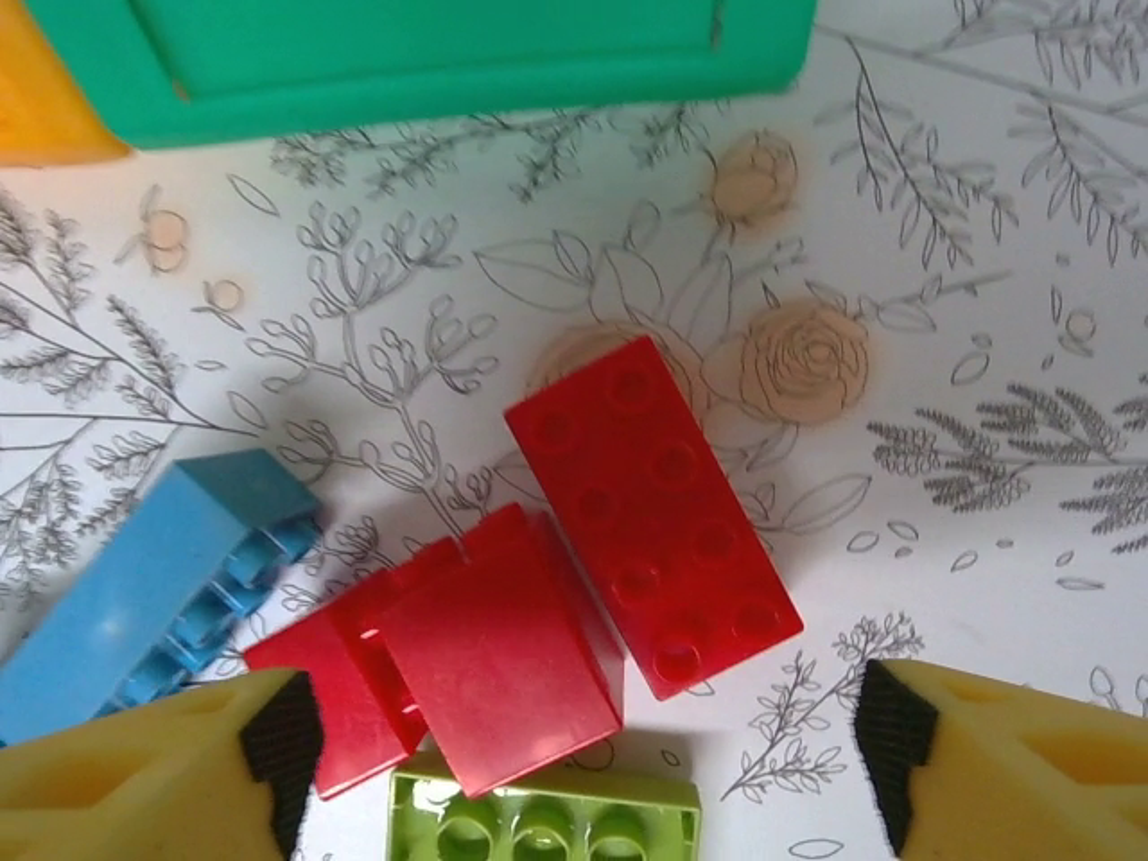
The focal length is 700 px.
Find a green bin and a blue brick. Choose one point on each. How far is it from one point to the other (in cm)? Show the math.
Green bin: at (449, 45), depth ~ 11.3 cm
Blue brick: at (153, 601), depth ~ 12.7 cm
Difference across the image ~ 11.0 cm
Depth difference = 12.7 - 11.3 = 1.4 cm
Distance = sqrt(difference across the image**2 + depth difference**2) = sqrt(11.0**2 + 1.4**2) = 11.1 cm
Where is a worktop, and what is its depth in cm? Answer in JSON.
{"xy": [1005, 269], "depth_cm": 14.3}
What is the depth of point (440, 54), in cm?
11.4
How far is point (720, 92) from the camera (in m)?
0.122
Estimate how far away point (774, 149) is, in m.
0.145
